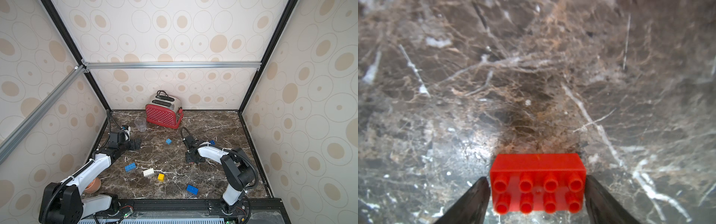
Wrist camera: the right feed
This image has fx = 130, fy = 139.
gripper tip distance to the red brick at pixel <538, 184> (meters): 0.012
